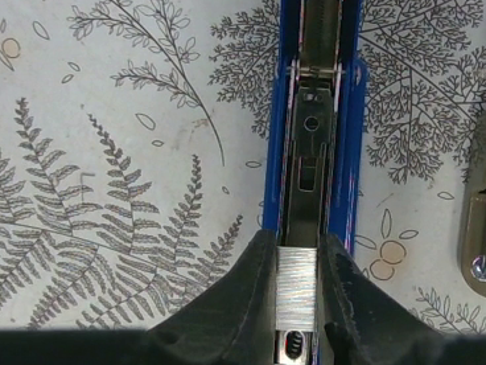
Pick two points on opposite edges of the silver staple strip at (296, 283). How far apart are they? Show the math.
Actual span ≈ 2.6 cm
Edges: (296, 247), (296, 329)
Span in the image = 329 - 247 = 82 px
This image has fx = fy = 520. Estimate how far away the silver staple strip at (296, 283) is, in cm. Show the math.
Depth = focal length * actual span / span in the image = 520 * 2.6 / 82 = 16.5 cm
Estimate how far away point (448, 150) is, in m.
0.18
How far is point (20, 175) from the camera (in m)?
0.20
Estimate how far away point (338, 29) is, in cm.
15.3
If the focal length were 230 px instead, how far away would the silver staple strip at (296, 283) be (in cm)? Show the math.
Depth = focal length * actual span / span in the image = 230 * 2.6 / 82 = 7.3 cm
